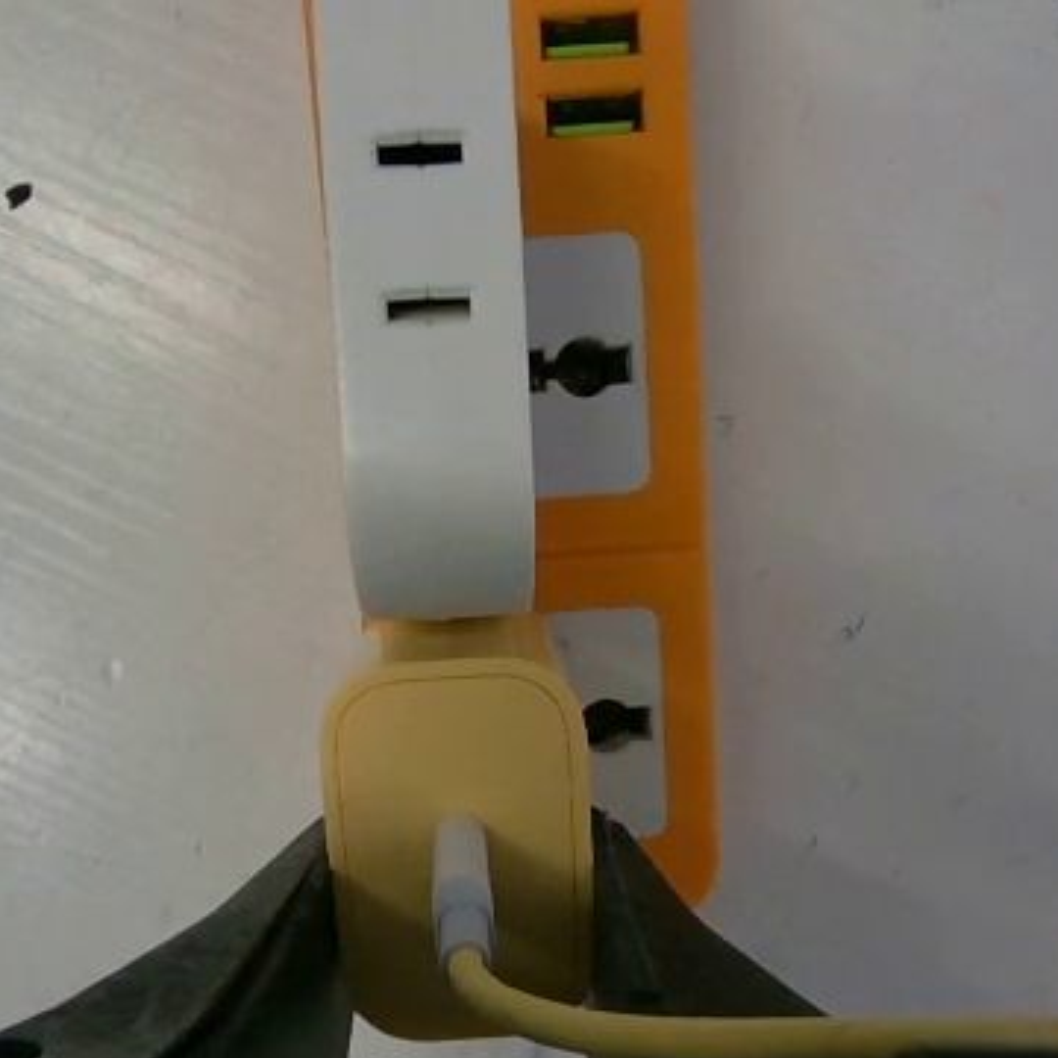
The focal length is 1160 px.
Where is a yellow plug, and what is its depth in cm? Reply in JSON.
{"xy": [465, 721], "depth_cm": 11.6}
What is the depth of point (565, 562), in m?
0.158
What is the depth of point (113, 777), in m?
0.192
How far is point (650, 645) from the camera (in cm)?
16.1
